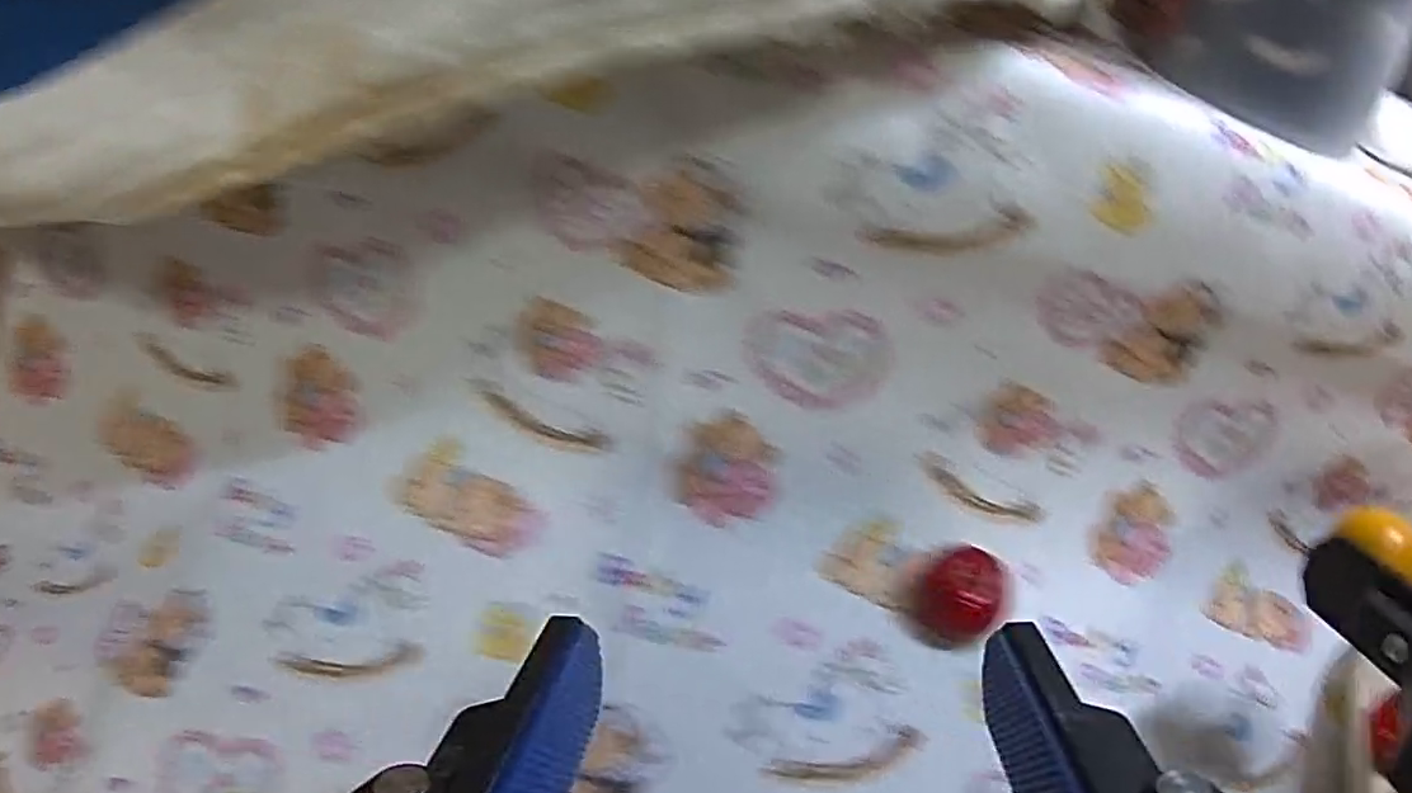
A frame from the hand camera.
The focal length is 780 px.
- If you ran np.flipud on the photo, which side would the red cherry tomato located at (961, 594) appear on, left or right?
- Right
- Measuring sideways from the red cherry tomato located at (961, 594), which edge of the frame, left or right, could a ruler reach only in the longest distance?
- Left
